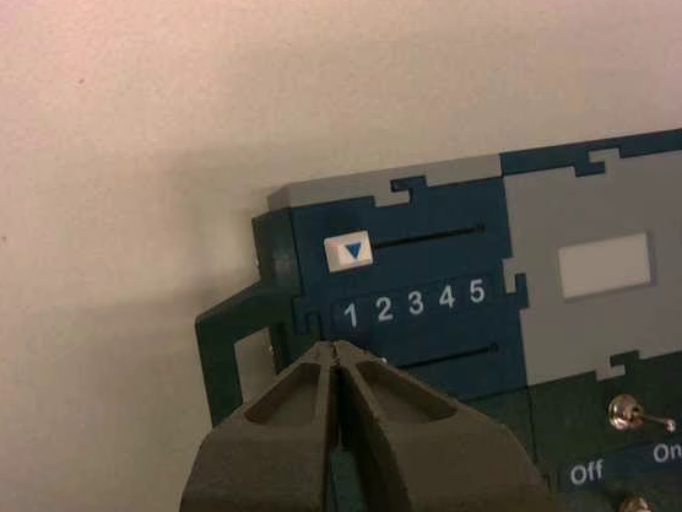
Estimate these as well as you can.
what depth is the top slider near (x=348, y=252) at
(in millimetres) 226 millimetres
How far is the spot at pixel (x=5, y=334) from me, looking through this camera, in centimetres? 27.5 centimetres
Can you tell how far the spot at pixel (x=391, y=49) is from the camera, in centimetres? 32.5 centimetres
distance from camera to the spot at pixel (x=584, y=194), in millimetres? 261 millimetres
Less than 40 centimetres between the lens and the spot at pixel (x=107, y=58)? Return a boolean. true
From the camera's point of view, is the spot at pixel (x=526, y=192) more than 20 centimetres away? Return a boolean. true
